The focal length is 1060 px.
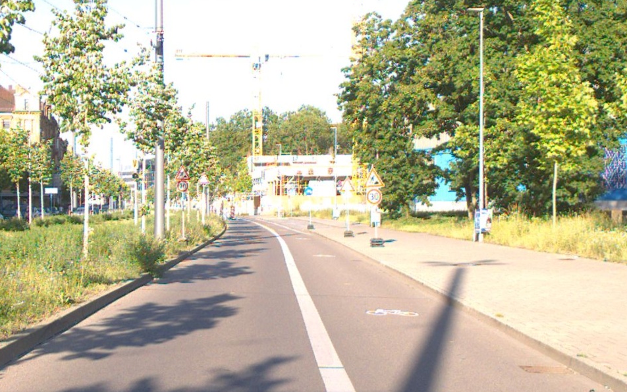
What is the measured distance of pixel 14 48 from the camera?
13115 millimetres

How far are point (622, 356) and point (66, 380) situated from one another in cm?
549

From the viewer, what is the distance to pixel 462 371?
34.3 ft

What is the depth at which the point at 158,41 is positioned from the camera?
3663 cm

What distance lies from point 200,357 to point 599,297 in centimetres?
854

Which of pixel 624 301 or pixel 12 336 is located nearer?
pixel 12 336

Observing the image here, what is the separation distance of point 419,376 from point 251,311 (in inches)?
233

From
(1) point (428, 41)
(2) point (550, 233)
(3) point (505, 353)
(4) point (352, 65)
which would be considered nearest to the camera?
(3) point (505, 353)

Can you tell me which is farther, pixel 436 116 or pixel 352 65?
pixel 352 65

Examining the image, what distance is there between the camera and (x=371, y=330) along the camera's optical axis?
1357 centimetres

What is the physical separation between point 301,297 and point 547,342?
22.0ft

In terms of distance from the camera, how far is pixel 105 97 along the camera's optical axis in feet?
72.9

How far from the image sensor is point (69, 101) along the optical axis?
73.8 feet

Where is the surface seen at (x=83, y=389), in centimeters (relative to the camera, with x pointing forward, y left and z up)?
(877, 192, -155)

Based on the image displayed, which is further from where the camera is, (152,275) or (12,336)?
(152,275)

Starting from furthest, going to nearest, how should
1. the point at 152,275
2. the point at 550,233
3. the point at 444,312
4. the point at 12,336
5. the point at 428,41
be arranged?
the point at 428,41 > the point at 550,233 > the point at 152,275 > the point at 444,312 > the point at 12,336

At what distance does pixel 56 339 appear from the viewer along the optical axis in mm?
11947

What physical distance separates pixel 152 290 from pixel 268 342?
272 inches

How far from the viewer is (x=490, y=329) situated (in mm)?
14355

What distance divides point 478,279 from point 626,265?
4158 millimetres

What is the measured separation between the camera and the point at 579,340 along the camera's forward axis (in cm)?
1218

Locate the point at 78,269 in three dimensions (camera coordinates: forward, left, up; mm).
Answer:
(17212, 3866, -1148)

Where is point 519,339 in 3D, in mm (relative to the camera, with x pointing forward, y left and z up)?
(13196, -2487, -1668)
